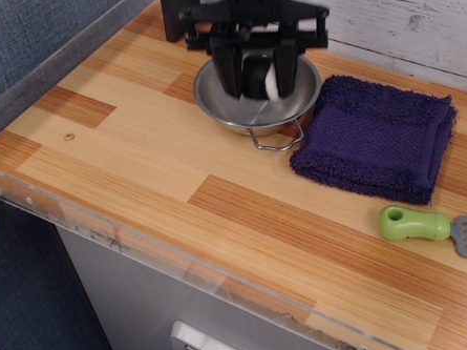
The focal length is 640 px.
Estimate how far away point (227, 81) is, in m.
0.460
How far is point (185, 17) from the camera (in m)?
0.435
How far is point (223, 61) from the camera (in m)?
0.448
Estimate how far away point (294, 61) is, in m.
0.444
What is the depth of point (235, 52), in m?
0.465
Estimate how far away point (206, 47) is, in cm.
45.2
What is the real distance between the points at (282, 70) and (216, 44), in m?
0.050
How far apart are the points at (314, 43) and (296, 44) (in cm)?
1.5
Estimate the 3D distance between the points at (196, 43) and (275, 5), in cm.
6.2
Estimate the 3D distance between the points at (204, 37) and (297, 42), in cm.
6.6
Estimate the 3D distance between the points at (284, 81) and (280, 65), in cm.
1.4
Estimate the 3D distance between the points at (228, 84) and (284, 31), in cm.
5.9
